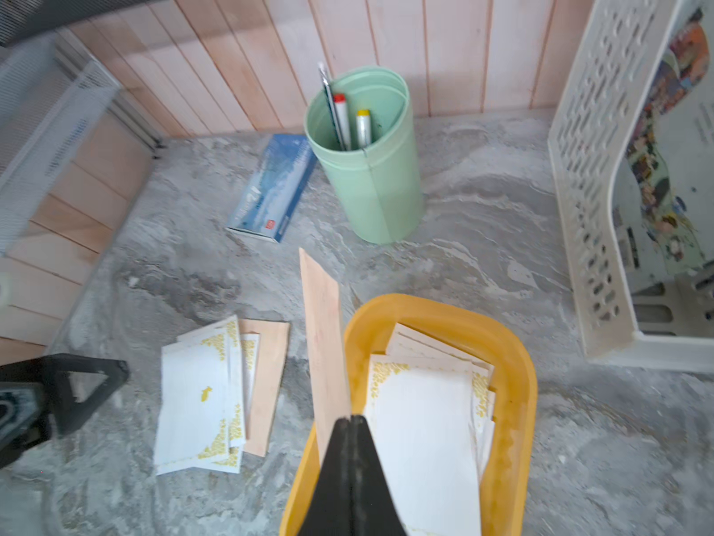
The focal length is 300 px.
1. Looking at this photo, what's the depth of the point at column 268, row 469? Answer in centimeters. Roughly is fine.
33 cm or so.
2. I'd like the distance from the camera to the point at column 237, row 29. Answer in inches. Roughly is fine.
Close to 17 in.
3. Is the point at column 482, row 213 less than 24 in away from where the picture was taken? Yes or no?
yes
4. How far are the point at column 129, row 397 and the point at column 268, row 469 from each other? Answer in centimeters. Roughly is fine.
Close to 25 cm.
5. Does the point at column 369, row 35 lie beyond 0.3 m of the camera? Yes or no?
yes
